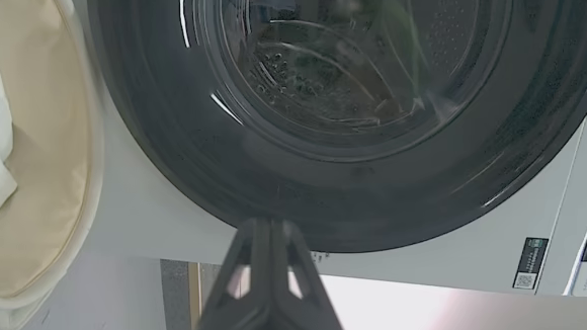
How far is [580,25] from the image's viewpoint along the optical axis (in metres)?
0.435

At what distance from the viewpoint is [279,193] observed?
0.540 metres

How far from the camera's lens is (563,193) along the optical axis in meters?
0.517

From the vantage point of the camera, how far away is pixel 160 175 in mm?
586

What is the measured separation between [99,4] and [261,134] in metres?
0.200

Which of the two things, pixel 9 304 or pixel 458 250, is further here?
pixel 458 250

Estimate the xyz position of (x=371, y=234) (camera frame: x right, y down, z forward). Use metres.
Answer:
(0.081, 0.072, 0.519)

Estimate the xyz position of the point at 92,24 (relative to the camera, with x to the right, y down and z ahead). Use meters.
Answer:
(-0.189, -0.131, 0.467)

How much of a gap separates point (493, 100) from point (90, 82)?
395mm

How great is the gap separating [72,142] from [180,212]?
150 mm

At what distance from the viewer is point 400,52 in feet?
1.658

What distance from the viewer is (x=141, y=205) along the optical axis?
608 millimetres

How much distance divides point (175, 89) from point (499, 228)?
14.68 inches

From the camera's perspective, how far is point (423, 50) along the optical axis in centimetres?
49.8

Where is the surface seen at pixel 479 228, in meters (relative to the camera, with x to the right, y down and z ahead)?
(0.200, 0.069, 0.542)

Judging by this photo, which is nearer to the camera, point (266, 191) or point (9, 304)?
point (9, 304)

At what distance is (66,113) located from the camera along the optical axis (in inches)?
20.08

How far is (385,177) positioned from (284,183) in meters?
0.107

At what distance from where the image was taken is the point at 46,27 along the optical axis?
1.495ft
